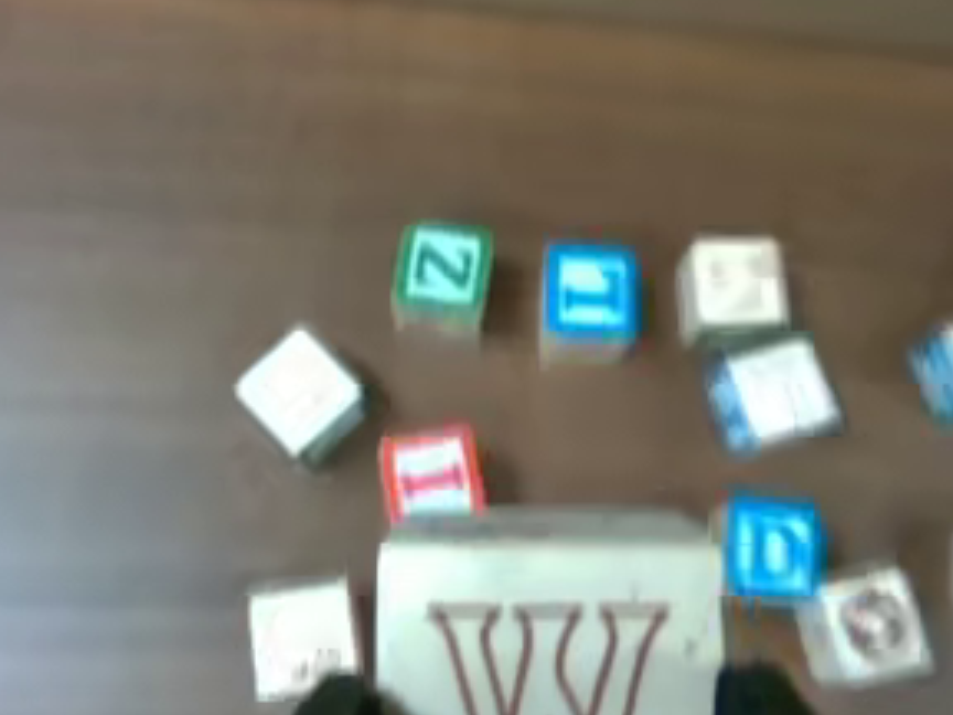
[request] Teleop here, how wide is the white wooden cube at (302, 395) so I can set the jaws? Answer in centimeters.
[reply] I'd say 3.7 centimeters.
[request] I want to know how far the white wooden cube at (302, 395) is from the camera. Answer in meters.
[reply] The depth is 0.351 meters.
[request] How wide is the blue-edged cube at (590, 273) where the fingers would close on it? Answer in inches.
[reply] 1.3 inches
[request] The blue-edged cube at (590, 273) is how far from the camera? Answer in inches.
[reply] The blue-edged cube at (590, 273) sits about 14.6 inches away.
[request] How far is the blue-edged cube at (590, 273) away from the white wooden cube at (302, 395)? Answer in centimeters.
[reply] Just about 10.5 centimeters.
